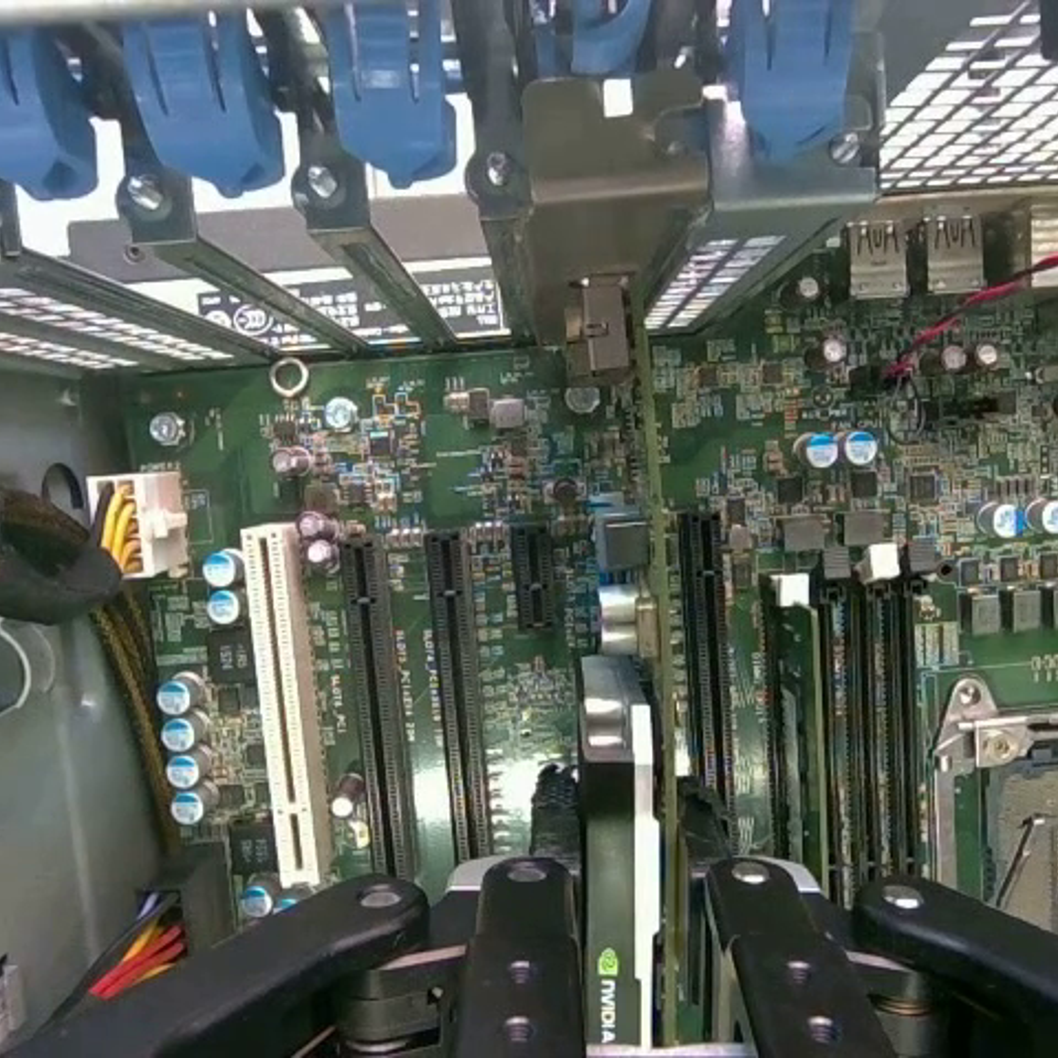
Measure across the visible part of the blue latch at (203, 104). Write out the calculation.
Actual span ≈ 1.3 cm
Edges: (144, 122), (267, 85)
Span in the image = sqrt((267 - 144)^2 + (122 - 85)^2) = 128 px
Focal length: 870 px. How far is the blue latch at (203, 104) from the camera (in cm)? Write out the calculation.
Depth = focal length * actual span / span in the image = 870 * 1.3 / 128 = 8.8 cm
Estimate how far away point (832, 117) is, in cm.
9.2
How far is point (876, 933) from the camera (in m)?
0.092
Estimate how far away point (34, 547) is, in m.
0.160
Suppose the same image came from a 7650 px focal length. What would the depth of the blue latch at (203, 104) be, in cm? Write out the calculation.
Depth = focal length * actual span / span in the image = 7650 * 1.3 / 128 = 77.7 cm
